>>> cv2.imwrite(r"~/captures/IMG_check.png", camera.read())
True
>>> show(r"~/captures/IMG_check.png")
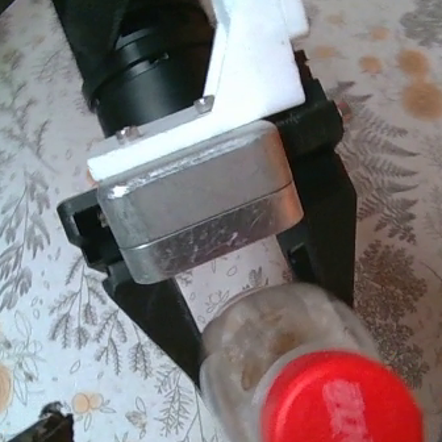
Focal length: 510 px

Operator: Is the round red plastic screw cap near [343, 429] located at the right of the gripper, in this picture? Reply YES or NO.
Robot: YES
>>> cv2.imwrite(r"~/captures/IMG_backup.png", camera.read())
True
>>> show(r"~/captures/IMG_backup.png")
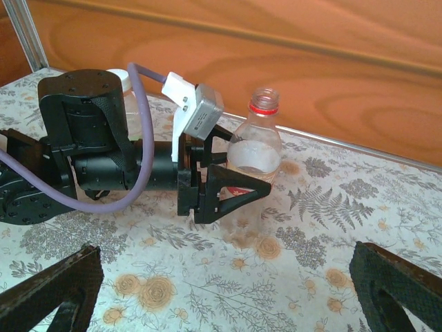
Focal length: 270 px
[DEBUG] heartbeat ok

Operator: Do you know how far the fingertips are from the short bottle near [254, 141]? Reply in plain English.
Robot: roughly 20.8 cm
